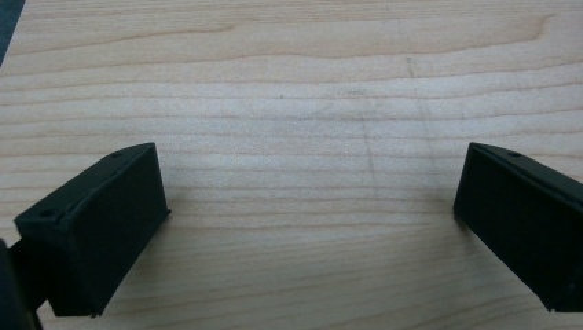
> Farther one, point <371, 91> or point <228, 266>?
point <371, 91>
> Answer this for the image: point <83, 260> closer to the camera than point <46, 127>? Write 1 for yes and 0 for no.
1
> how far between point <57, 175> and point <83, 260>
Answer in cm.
10.3 centimetres
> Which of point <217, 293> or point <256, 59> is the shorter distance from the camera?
point <217, 293>
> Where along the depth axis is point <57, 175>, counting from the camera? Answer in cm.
14.0 centimetres
